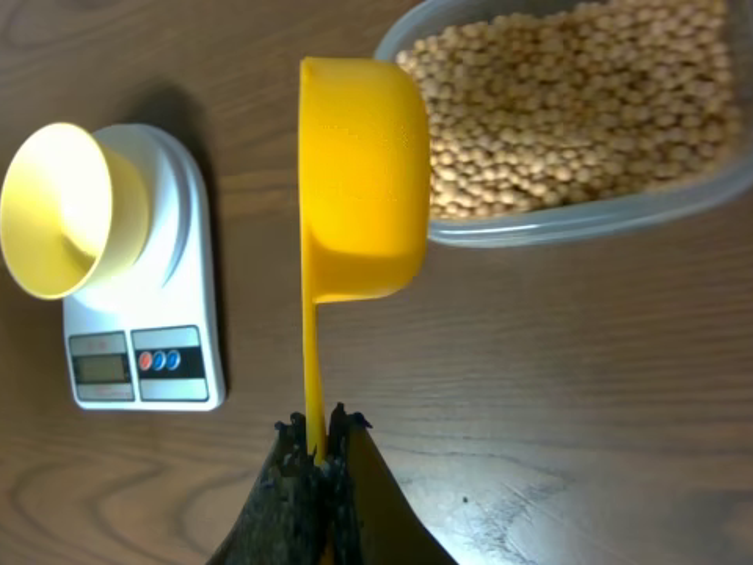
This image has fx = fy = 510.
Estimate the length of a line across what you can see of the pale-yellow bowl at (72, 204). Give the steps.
Real size ~ 11.4 cm
Edges: (74, 126), (74, 291)
Size in pixels = 291 - 126 = 165 px
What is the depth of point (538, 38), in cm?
23.4
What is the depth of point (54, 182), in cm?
38.0
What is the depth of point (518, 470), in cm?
27.6
